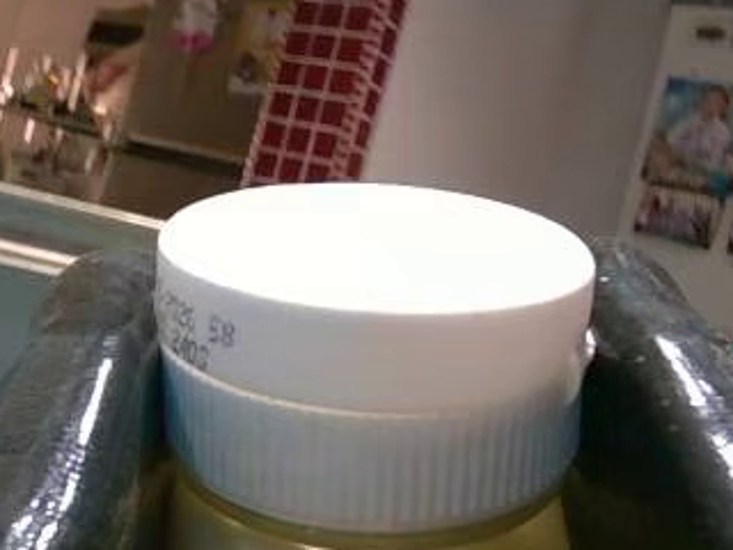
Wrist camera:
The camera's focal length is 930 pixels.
Q1. Find a bottle. Give the pixel, then the depth in cm. Answer "null" if you can't see it.
A1. (367, 390), 6.5cm

Q2. How much is the distance from the point at (363, 321) to the point at (246, 532)? Reply in plain English.
A2. Taking depth into account, the point at (363, 321) and the point at (246, 532) are 2.0cm apart.

